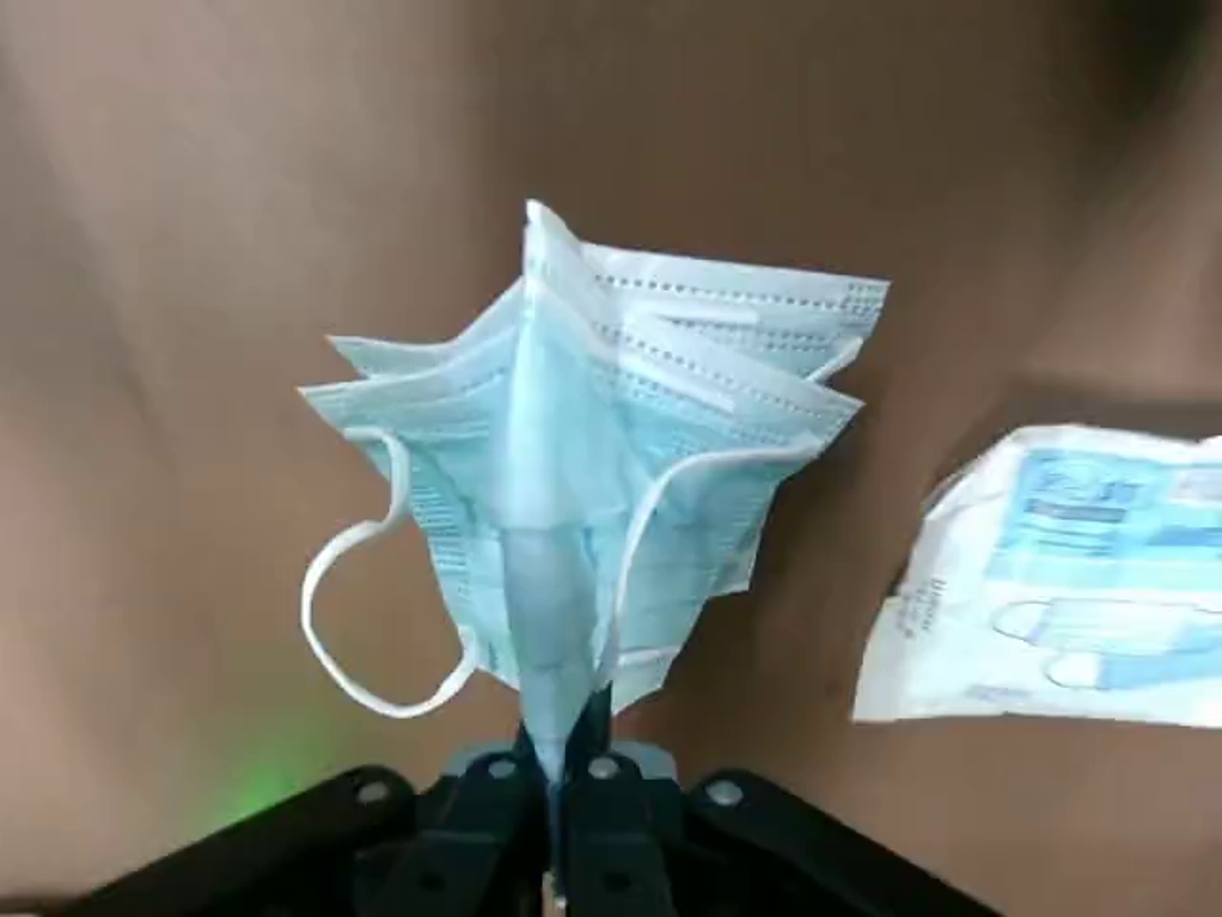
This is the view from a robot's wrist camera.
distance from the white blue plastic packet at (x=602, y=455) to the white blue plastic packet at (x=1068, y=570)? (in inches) Roughly 6.9in.
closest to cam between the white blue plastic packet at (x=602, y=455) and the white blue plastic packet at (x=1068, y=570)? The white blue plastic packet at (x=602, y=455), I think.
